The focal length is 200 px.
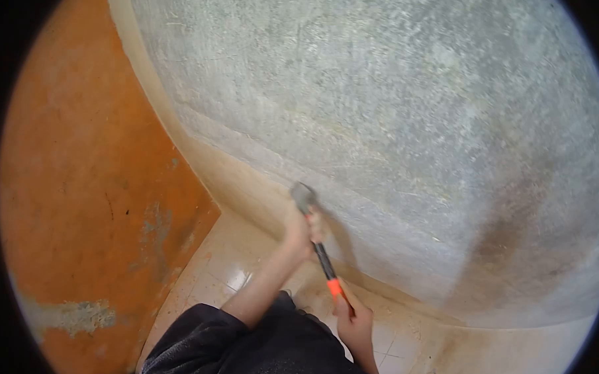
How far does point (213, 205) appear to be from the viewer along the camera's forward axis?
1.350m

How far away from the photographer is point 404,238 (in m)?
0.355

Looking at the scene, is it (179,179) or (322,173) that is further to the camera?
(179,179)

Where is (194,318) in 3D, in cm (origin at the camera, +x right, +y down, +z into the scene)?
(-18.4, 22.3, 26.2)

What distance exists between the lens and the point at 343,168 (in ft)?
0.939

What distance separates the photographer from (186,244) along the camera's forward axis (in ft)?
3.996

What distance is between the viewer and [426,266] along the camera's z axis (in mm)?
408

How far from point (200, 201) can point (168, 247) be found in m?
0.368

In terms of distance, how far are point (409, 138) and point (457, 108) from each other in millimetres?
64

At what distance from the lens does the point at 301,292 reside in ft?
4.306

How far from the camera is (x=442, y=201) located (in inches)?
8.44

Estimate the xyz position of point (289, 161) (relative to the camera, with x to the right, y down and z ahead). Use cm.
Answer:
(-1.8, -4.5, 35.5)

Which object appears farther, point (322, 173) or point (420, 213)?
point (322, 173)

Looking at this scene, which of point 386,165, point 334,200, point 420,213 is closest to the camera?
point 386,165

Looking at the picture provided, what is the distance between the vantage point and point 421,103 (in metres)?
0.142

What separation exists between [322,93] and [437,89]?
0.117 m

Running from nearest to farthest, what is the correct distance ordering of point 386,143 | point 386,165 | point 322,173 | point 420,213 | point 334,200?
point 386,143
point 386,165
point 420,213
point 322,173
point 334,200

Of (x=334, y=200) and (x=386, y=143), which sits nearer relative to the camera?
(x=386, y=143)

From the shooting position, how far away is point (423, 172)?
20.1 centimetres

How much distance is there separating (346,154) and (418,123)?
11.1cm

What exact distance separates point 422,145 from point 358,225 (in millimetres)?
278

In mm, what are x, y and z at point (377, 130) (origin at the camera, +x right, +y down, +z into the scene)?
(81, -60, 197)

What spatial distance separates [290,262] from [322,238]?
78 millimetres
